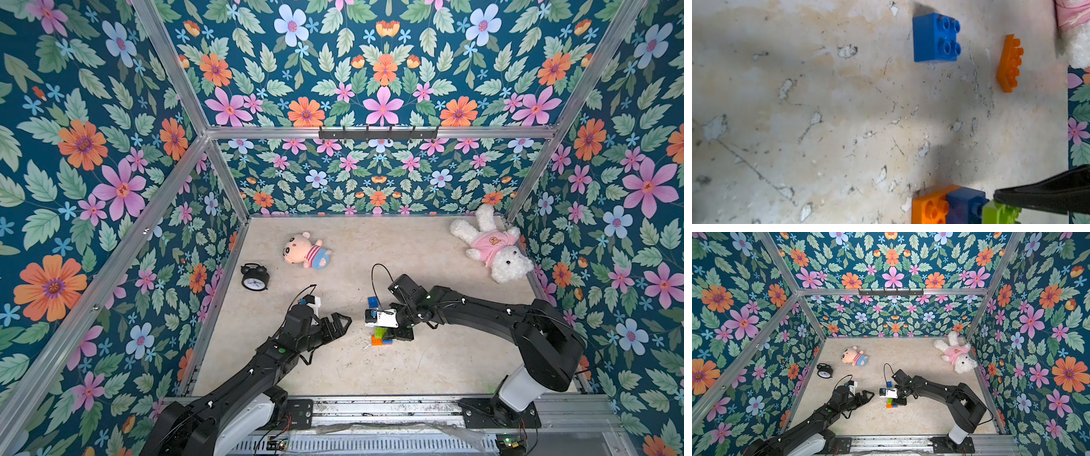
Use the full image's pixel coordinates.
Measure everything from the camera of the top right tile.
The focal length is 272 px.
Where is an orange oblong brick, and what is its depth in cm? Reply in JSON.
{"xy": [929, 218], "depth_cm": 19.5}
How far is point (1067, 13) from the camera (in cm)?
53.2
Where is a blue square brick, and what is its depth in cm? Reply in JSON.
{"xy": [965, 216], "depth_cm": 19.9}
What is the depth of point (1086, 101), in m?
0.69
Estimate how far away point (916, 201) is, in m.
0.20
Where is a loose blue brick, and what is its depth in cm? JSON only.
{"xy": [935, 36], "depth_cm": 19.4}
